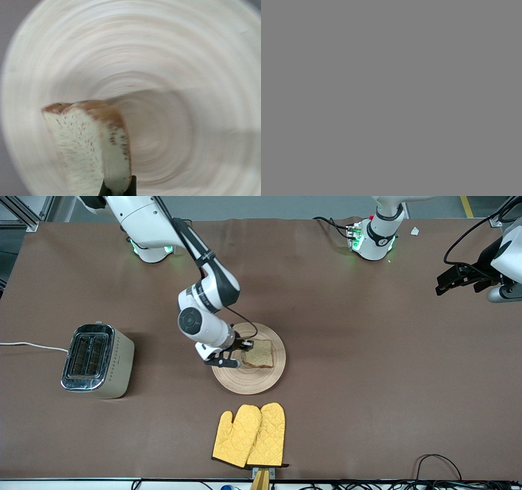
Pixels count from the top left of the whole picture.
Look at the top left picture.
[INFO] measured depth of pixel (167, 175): 0.23 m.
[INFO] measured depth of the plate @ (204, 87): 0.20 m.
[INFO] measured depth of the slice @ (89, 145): 0.15 m.
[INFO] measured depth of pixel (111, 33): 0.21 m.
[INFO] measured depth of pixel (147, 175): 0.23 m.
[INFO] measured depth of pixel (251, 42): 0.18 m.
